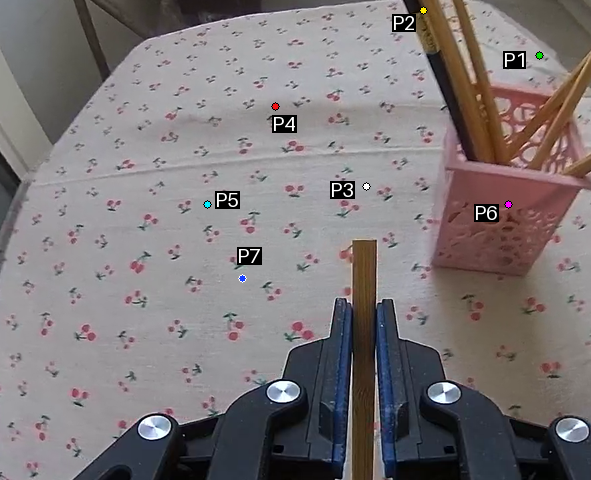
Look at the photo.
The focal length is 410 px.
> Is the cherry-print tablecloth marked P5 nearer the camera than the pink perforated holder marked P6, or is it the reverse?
pink perforated holder
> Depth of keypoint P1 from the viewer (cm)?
36.9
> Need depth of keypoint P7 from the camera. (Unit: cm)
27.3
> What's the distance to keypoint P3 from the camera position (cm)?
30.3
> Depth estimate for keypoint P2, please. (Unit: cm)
13.7
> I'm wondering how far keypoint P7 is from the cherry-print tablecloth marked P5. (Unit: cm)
7.1
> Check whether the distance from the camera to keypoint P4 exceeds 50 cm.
no
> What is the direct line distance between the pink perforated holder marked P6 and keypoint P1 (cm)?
30.3
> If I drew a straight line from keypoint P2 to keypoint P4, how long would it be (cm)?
22.5
